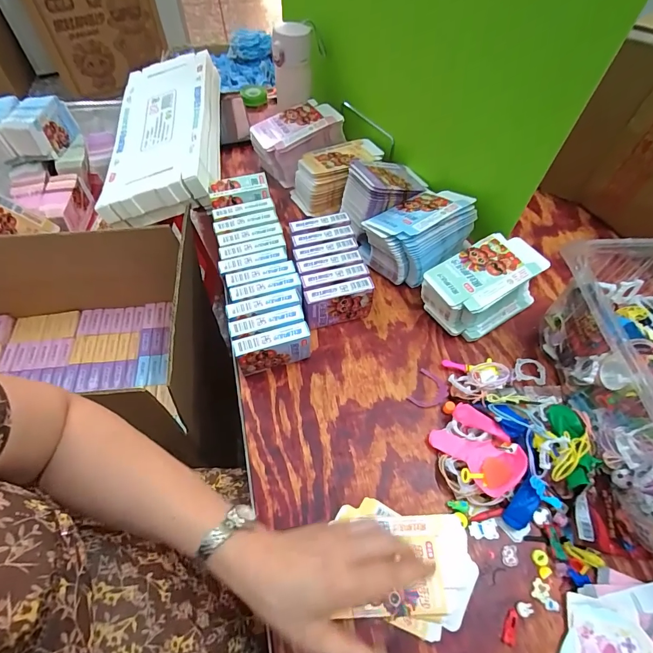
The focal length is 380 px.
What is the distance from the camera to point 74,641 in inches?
7.67

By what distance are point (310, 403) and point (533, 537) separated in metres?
0.286

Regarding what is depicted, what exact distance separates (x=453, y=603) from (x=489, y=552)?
67 mm

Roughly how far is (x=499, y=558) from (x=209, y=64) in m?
0.985

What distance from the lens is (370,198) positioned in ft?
1.844

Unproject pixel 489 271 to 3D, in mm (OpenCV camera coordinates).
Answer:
(219, -73, 515)

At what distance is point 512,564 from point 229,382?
2.431ft

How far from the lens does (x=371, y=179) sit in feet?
1.860

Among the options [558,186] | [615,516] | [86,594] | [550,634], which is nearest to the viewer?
[86,594]

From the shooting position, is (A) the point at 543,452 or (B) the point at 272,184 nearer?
(A) the point at 543,452

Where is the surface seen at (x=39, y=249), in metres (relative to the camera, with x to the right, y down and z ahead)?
(-0.467, -0.125, 0.624)

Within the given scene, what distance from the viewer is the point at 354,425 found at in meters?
0.473

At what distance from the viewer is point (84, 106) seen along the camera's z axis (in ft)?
2.908

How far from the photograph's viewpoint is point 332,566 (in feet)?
0.947

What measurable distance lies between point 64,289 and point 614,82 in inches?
38.24

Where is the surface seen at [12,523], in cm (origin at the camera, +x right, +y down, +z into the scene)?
(-16.1, 10.1, 19.5)

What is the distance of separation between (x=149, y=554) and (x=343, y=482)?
20.4 cm

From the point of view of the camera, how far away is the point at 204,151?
2.149 feet

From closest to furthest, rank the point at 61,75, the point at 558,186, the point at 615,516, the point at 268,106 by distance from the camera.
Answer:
the point at 615,516 < the point at 558,186 < the point at 268,106 < the point at 61,75

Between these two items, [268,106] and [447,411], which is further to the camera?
[268,106]

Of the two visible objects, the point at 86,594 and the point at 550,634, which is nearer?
the point at 86,594

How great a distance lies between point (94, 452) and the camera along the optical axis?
0.300 metres

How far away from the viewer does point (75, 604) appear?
0.203m
